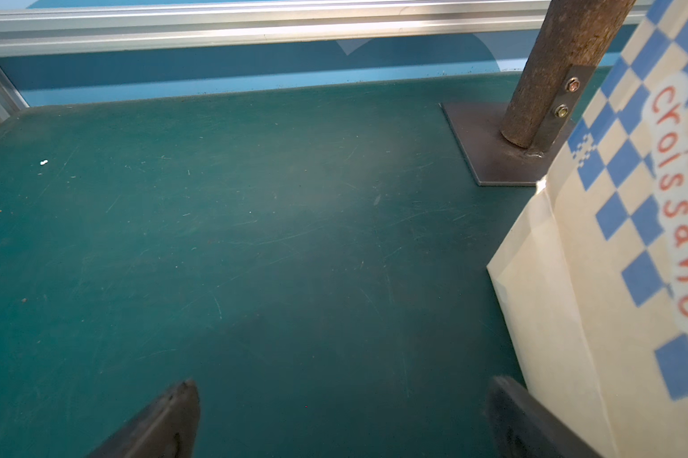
Ignoring sideways offset, the metal plate at pixel (503,164) is ahead of the fingertips along the gripper's axis by 7.9 inches.
To bring the tool in line with the metal plate at pixel (503,164), nudge it right.
